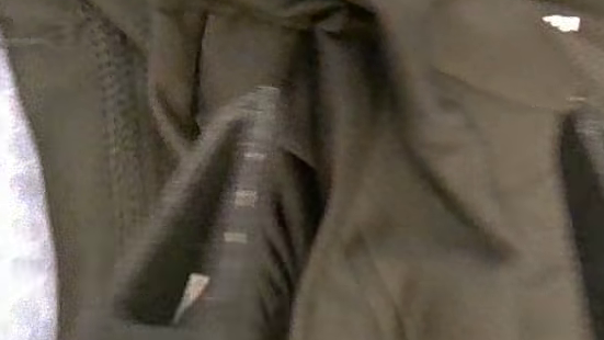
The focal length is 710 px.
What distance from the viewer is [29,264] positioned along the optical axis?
215mm

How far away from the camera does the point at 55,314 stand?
21.7 cm

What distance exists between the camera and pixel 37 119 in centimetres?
21.3

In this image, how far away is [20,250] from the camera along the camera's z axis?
21.5 centimetres

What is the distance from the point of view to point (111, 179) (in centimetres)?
21.0
